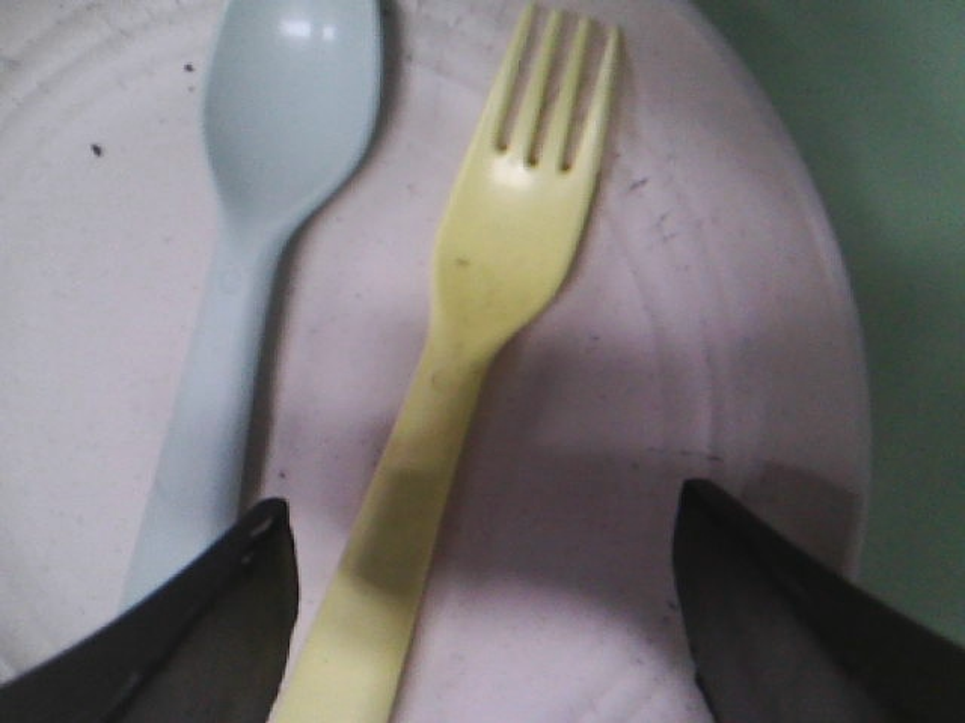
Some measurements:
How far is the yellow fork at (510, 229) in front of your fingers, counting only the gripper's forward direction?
Ignoring sideways offset, the yellow fork at (510, 229) is ahead of the fingertips along the approach axis by 2.9cm.
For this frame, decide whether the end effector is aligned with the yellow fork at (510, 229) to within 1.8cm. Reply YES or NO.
NO
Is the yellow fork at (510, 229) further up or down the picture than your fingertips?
The yellow fork at (510, 229) is further up in the picture.
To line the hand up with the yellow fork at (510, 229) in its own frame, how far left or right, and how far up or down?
The in-plane displacement from the gripper axis to the yellow fork at (510, 229) amounts to 0.2cm to the right and 4.4cm up.
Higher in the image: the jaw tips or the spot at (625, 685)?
In the image, the jaw tips appear higher than the spot at (625, 685).
